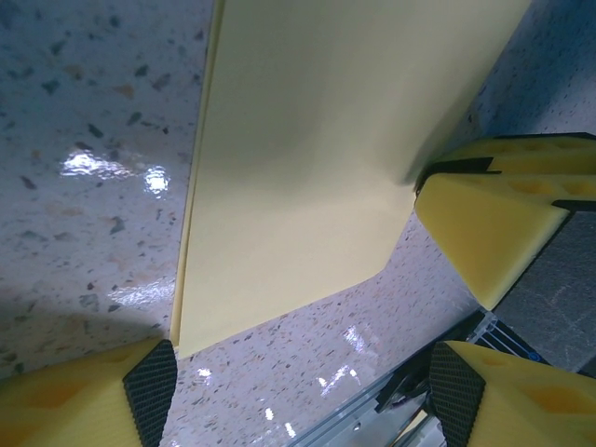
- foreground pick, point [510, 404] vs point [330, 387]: point [510, 404]
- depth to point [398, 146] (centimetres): 11
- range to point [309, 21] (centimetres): 6
